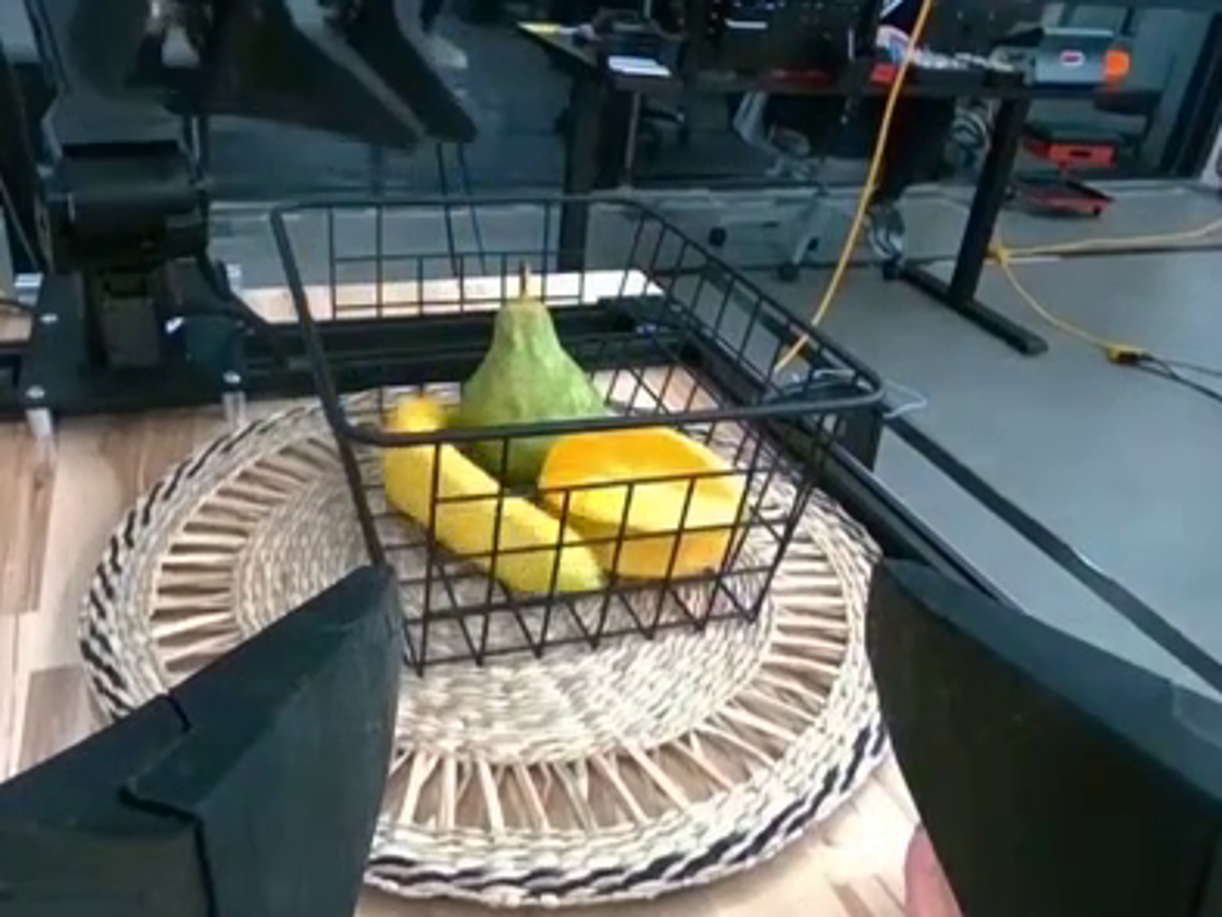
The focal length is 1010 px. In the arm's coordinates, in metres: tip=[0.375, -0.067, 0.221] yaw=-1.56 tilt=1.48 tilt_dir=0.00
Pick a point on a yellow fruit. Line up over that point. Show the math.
Yellow fruit: at (676, 517)
Where the gripper would land: below the image
Error right in the image ≈ 0.057 m
Error up in the image ≈ 0.300 m
Image right, in the arm's axes = (cos(yaw), sin(yaw)) = (cos(-1.56), sin(-1.56)) = (0.011, -1.000)
Image up, in the arm's axes = (-sin(yaw), cos(yaw)) = (1.000, 0.011)
Move = error right × image right + error up × image up = 0.057 × (0.011, -1.000) + 0.300 × (1.000, 0.011) = (0.301, -0.054) m
Goal = tip + move = (0.375, -0.067) + (0.301, -0.054) = (0.676, -0.121) m
Length of the move = √(0.301² + (-0.054)²) = 0.306 m
Lined up before the move (within 0.02 m)? 0.306 ≥ 0.02, so no
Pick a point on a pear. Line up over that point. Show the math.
Pear: at (530, 387)
Where the gripper would land: below the image
Error right in the image ≈ -0.012 m
Error up in the image ≈ 0.381 m
Image right, in the arm's axes = (cos(yaw), sin(yaw)) = (cos(-1.56), sin(-1.56)) = (0.011, -1.000)
Image up, in the arm's axes = (-sin(yaw), cos(yaw)) = (1.000, 0.011)
Move = error right × image right + error up × image up = -0.012 × (0.011, -1.000) + 0.381 × (1.000, 0.011) = (0.381, 0.016) m
Goal = tip + move = (0.375, -0.067) + (0.381, 0.016) = (0.756, -0.051) m
Length of the move = √(0.381² + 0.016²) = 0.381 m
Lined up before the move (within 0.02 m)? 0.381 ≥ 0.02, so no
